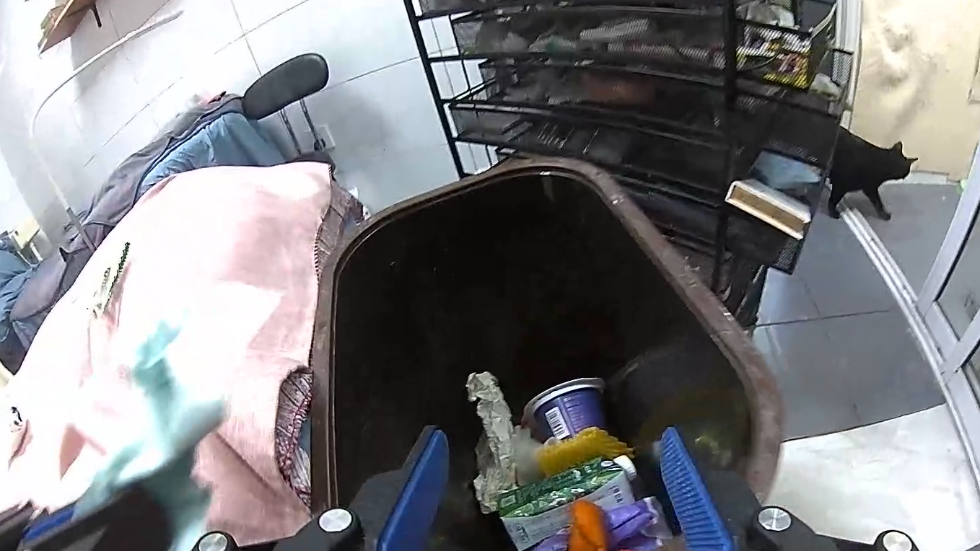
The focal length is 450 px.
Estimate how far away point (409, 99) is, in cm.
111.3
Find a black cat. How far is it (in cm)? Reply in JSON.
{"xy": [877, 162], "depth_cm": 102.6}
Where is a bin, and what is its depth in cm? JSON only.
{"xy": [528, 270], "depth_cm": 37.7}
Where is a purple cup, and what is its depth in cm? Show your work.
Position in the image: (564, 410)
Edges: (523, 422), (601, 400)
Size in pixels = sqrt((601 - 523)^2 + (422 - 400)^2) = 81 px
True size ≈ 8.4 cm
Depth = focal length * true size / size in pixels = 450 * 8.4 / 81 = 46.7 cm
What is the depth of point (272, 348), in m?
0.217
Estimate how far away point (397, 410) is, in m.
0.298
